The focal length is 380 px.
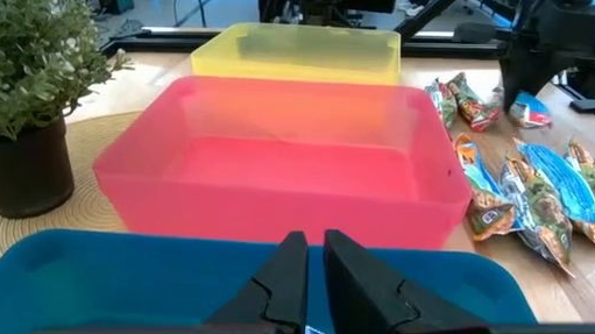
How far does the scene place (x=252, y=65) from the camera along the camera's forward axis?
0.514 metres

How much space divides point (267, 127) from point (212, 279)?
234 mm

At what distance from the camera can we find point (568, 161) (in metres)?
0.368

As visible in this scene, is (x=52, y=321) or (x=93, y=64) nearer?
(x=52, y=321)

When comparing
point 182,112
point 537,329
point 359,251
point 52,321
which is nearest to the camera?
point 537,329

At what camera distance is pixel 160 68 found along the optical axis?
619mm

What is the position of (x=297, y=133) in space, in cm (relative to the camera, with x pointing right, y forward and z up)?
(-0.1, 41.7, 3.7)

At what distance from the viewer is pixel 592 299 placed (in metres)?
0.259

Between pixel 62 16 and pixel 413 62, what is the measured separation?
55.4 cm

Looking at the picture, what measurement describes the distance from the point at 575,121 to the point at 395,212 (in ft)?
1.247

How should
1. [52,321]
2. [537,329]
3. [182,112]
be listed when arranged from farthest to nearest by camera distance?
[182,112] → [52,321] → [537,329]

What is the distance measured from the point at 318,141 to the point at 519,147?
200 mm

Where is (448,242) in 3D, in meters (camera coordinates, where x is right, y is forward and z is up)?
(0.118, 0.298, -0.059)

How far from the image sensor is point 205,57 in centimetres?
48.5

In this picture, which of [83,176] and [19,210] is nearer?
[19,210]

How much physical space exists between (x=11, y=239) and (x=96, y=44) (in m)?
0.168

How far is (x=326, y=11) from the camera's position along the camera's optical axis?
65.3cm

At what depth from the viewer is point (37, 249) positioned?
0.195m

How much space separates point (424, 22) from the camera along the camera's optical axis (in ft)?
2.177

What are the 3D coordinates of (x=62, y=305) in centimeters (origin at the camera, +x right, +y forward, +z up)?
(-13.8, 21.0, -8.1)

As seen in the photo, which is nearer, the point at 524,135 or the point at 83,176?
the point at 83,176

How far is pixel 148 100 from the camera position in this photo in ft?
1.668

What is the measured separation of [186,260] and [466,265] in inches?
5.76
